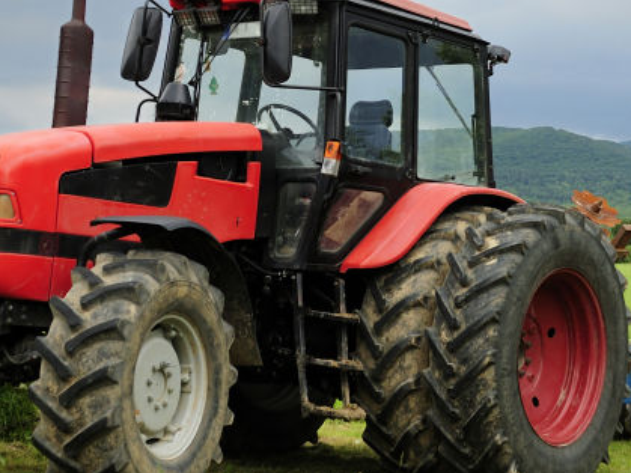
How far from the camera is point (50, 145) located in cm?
518

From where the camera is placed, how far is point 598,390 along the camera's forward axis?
259 inches

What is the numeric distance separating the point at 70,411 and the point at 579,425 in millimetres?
3301

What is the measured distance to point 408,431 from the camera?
5.52 m

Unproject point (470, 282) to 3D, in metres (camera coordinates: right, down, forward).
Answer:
(0.82, 0.24, 5.53)

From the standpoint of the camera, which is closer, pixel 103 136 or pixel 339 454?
pixel 103 136

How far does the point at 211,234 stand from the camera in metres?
5.27

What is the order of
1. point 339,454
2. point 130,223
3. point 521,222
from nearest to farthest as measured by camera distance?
point 130,223
point 521,222
point 339,454

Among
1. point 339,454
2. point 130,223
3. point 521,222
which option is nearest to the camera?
point 130,223

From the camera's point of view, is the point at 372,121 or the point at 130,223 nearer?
the point at 130,223

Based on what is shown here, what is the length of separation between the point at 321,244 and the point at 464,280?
2.92 ft

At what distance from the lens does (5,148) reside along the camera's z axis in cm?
518

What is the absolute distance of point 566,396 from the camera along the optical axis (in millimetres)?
6640

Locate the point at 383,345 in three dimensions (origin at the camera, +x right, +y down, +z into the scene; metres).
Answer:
(0.36, 0.57, 5.55)

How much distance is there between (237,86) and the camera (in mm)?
6369

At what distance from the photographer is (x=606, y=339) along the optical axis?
6.67 m

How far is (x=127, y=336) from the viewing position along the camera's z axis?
4.61 m

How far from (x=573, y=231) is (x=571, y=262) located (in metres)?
0.19

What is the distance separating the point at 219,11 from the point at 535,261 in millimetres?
2413

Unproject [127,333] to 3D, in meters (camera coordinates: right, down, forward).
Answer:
(-0.80, 0.41, 4.61)

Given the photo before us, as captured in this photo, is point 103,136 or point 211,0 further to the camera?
point 211,0

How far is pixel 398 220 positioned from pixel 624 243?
332cm

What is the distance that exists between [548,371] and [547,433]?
0.48 m
